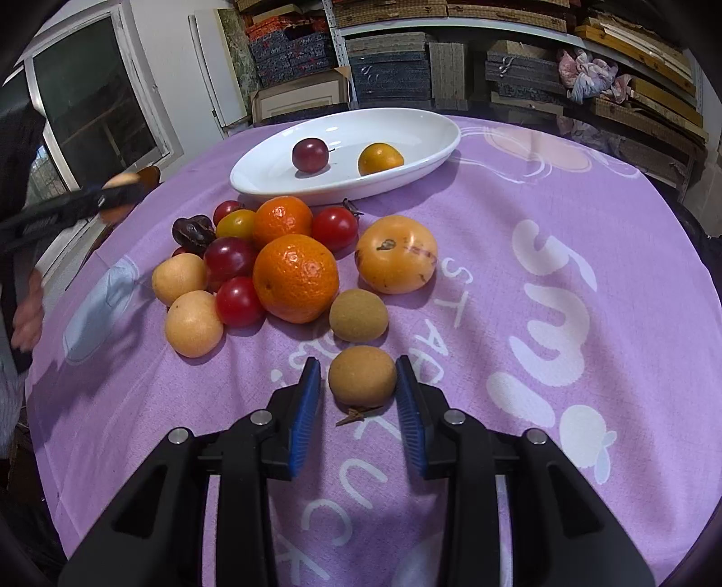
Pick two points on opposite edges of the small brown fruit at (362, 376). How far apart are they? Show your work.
Real size: about 2.7 cm
Opposite edges: (362, 345), (362, 407)
Apparent size = 407 - 345 = 62 px
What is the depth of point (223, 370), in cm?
14.6
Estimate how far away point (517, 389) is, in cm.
10.8
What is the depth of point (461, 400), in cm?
11.3
